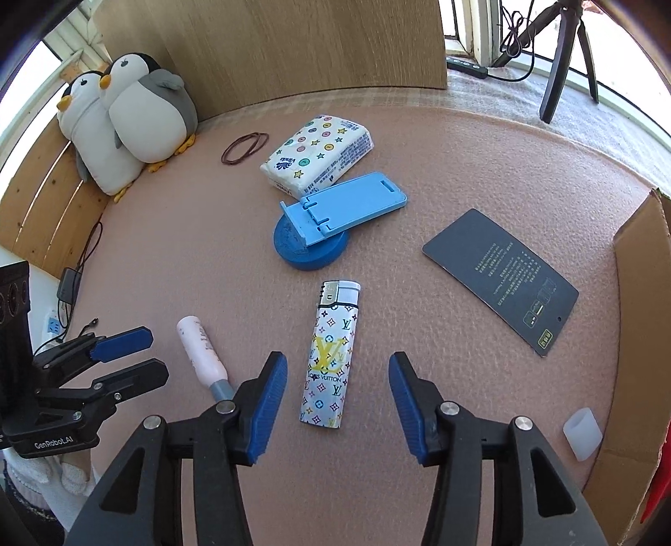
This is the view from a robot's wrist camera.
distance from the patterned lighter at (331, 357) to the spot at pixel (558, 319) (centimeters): 14
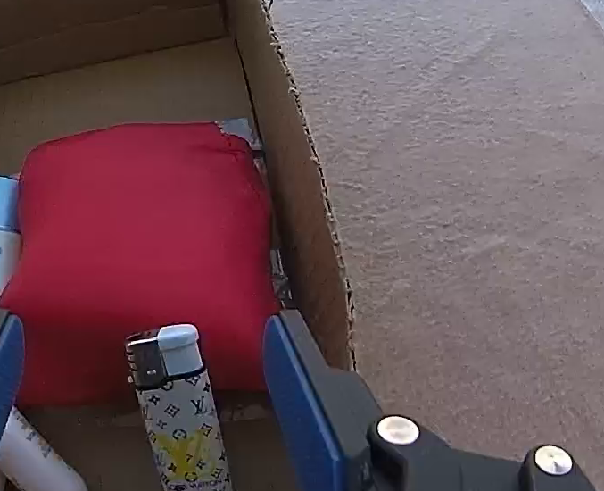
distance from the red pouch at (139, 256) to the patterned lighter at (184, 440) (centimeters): 6
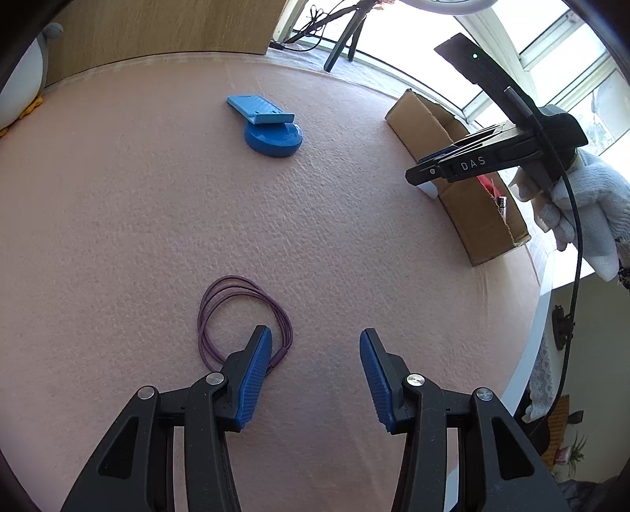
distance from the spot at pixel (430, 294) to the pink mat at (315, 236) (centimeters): 11
